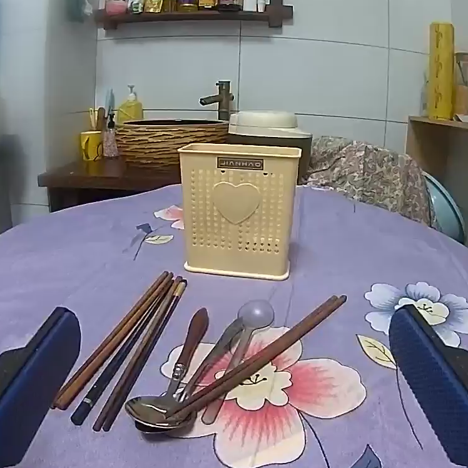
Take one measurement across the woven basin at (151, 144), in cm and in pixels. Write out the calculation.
Actual span ≈ 13.4 cm
Edge pixels: (172, 120), (172, 166)
Apparent span = 166 − 120 = 46 px
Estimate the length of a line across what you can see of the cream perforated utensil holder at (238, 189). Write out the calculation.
Actual span ≈ 13.0 cm
Edge pixels: (183, 206), (292, 214)
Apparent span = √((292 − 183)² + (214 − 206)²) = 109 px
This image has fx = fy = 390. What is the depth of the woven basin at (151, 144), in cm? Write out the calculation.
Distance from the camera = focal length × actual span ÷ apparent span = 390 × 13.4 ÷ 46 = 113.6 cm
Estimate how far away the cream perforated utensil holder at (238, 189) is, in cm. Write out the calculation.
Distance from the camera = focal length × actual span ÷ apparent span = 390 × 13.0 ÷ 109 = 46.5 cm
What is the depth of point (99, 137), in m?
1.362
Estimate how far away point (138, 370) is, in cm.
29.2
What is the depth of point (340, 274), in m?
0.479
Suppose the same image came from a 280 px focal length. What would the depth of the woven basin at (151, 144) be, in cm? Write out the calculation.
Distance from the camera = focal length × actual span ÷ apparent span = 280 × 13.4 ÷ 46 = 81.6 cm
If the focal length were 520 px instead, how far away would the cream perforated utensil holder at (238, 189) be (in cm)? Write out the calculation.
Distance from the camera = focal length × actual span ÷ apparent span = 520 × 13.0 ÷ 109 = 62.0 cm
